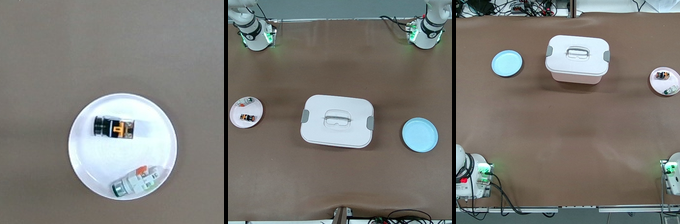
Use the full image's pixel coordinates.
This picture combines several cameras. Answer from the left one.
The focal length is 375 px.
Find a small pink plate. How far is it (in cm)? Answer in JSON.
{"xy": [158, 140], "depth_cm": 64.5}
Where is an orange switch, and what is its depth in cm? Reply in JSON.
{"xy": [115, 128], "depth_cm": 61.3}
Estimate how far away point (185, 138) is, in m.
0.647
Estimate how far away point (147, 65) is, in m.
0.633
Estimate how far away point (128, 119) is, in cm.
64.1
